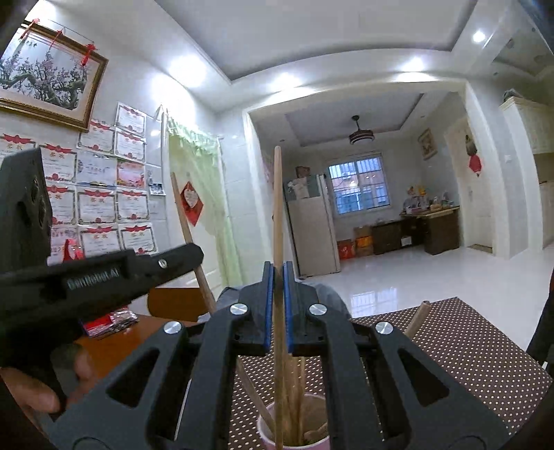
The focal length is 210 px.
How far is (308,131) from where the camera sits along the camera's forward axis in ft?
11.249

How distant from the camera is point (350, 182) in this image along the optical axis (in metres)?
4.430

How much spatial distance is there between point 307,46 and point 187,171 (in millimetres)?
1613

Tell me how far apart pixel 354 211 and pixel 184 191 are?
360.3 centimetres

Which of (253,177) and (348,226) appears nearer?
(253,177)

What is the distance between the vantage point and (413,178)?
399.1 centimetres

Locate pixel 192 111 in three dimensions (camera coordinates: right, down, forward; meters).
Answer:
(-0.800, -1.012, 1.771)

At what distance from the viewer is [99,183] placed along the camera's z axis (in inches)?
35.63

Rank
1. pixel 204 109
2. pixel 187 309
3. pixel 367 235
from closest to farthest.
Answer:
pixel 187 309, pixel 204 109, pixel 367 235

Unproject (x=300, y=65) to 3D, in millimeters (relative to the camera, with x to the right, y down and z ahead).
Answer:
(236, -1516, 1746)

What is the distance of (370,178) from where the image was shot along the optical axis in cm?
432.0

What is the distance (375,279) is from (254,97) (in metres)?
2.923

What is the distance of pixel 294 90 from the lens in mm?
2117

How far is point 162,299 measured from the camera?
975mm

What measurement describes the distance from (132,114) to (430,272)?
374.6 centimetres

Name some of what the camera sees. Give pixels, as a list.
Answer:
- cup (318,411)

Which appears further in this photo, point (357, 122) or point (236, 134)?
point (357, 122)

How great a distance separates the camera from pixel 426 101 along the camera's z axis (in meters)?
2.459
